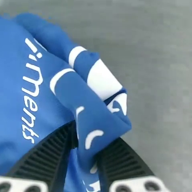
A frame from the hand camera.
Would you say the blue shirt at pixel (x=9, y=88) lies more than 6.4 cm from where the camera is? Return JSON.
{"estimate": true}
Would you say point (x=187, y=171) lies more than 30 cm from where the camera is? Return JSON.
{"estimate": false}
Would you say point (x=33, y=58) lies more than 8.5 cm from where the camera is? Return JSON.
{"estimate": true}
Would you say point (x=80, y=113) lies more than 23 cm from where the camera is? Return JSON.
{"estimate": false}
Would you say point (x=160, y=49) lies more than 30 cm from where the camera is? Return JSON.
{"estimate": false}
Would you say point (x=60, y=112) lies more than 30 cm from where the camera is? Return JSON.
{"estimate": false}
How far away does point (x=188, y=10) sit from the point where this was shot, in centimeters? No need to be exact. Return JSON.
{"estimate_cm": 16}
From the camera, how far is point (x=107, y=154), in centimeters? No need to be exact. Return JSON.
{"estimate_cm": 10}
